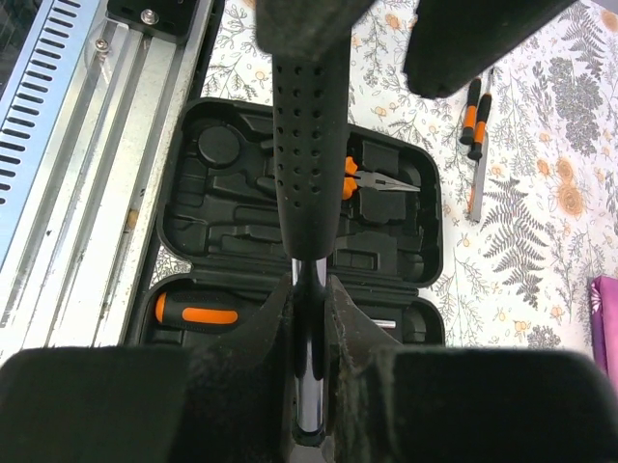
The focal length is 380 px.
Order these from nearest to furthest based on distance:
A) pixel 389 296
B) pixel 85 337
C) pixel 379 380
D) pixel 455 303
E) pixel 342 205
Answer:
pixel 379 380, pixel 85 337, pixel 389 296, pixel 342 205, pixel 455 303

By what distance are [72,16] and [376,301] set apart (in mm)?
362

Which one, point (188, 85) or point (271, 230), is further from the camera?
point (188, 85)

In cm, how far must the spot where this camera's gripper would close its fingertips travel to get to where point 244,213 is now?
19.1

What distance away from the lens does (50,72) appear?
30.9 cm

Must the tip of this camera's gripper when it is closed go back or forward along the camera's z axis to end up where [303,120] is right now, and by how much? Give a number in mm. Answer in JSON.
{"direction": "back", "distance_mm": 65}

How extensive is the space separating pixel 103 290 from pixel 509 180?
1.461ft

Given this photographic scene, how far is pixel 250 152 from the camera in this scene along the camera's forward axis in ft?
1.112

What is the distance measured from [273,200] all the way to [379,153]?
11.4cm

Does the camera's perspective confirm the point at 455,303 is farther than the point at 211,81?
Yes

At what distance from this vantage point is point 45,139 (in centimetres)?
29.7

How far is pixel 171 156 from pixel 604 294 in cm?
49.0

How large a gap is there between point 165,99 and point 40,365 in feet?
1.144

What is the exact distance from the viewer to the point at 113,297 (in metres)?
0.290

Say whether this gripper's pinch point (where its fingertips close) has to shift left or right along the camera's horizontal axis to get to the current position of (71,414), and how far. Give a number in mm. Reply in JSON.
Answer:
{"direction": "left", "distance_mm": 19}

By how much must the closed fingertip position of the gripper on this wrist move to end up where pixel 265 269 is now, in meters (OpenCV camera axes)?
(-0.037, 0.008, 0.152)

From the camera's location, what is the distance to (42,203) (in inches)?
11.28

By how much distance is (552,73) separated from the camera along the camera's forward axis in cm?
52.9

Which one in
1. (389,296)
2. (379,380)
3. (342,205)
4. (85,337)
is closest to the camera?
(379,380)

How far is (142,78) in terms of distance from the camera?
1.095 feet

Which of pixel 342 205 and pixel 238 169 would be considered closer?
pixel 238 169

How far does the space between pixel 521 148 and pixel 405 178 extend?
0.195 metres

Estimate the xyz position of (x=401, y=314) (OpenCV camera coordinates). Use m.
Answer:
(0.082, 0.073, 0.349)

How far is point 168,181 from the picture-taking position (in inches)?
11.40

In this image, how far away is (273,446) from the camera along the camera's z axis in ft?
0.230

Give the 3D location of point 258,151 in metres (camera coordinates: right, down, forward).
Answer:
(-0.049, -0.076, 0.341)

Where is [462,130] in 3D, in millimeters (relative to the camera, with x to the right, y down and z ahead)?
(177, -125, 445)
